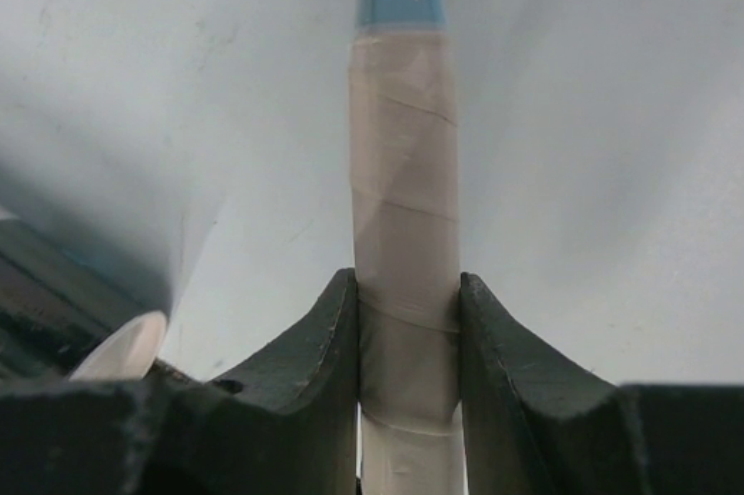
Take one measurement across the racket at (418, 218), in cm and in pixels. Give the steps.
True size ≈ 2.4 cm
Edges: (353, 220), (456, 218)
Size in pixels = √((456 − 353)² + (220 − 218)²) = 103 px
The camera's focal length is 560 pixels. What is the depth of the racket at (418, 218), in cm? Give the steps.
Distance from the camera = focal length × true size ÷ size in pixels = 560 × 2.4 ÷ 103 = 13.0 cm
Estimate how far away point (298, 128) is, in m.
0.230
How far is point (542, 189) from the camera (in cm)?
21.4
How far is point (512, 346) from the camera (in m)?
0.092
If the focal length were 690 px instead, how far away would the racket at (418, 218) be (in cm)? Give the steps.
Distance from the camera = focal length × true size ÷ size in pixels = 690 × 2.4 ÷ 103 = 16.1 cm
